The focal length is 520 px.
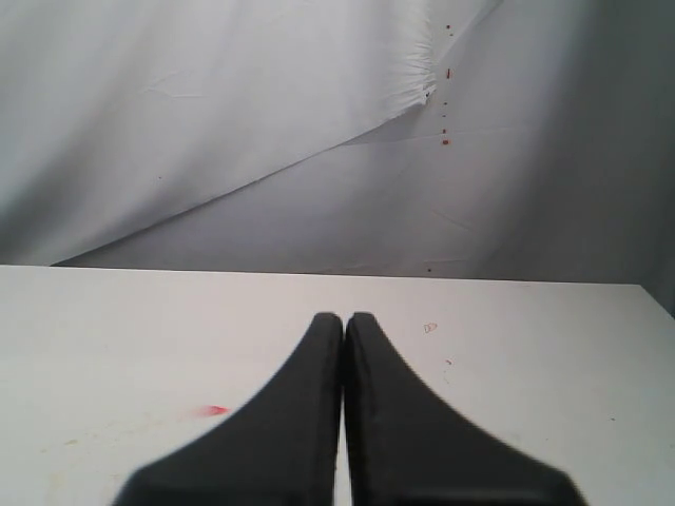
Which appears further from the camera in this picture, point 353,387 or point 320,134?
point 320,134

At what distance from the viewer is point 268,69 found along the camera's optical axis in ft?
2.624

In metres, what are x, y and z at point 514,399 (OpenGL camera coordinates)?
(0.159, -0.149, -0.468)

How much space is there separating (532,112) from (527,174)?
3.89 inches

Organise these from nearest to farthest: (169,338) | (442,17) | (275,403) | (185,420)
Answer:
(275,403) < (185,420) < (169,338) < (442,17)

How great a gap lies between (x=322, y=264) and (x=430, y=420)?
0.852 metres

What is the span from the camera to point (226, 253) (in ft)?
3.036

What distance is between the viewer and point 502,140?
0.825 m

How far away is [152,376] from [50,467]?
119 millimetres

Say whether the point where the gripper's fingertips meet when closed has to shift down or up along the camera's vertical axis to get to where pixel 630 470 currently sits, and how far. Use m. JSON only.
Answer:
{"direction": "down", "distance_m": 0.146}

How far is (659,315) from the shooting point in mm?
606

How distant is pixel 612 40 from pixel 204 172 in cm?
65.3

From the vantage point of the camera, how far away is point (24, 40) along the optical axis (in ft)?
2.609

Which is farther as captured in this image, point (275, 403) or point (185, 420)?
point (185, 420)

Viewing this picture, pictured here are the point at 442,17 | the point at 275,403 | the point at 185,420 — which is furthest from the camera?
the point at 442,17

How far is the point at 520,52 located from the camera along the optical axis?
30.47 inches

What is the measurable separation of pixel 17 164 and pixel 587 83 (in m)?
0.912

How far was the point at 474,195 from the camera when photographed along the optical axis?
86.1cm

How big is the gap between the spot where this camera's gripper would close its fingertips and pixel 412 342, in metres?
0.446

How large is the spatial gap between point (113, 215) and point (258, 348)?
0.492m

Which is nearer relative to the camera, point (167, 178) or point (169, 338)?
point (169, 338)

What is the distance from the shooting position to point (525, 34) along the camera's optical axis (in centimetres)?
76.4

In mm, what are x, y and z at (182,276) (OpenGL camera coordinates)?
(-209, -61, -710)

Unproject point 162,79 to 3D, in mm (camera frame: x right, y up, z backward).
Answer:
(-269, 237, -813)

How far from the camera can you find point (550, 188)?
2.783 feet

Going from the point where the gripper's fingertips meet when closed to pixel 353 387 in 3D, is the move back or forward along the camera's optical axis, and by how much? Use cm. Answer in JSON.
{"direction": "back", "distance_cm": 2.8}

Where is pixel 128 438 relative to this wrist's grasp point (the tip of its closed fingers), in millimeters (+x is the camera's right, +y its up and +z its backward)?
(-172, -135, -310)
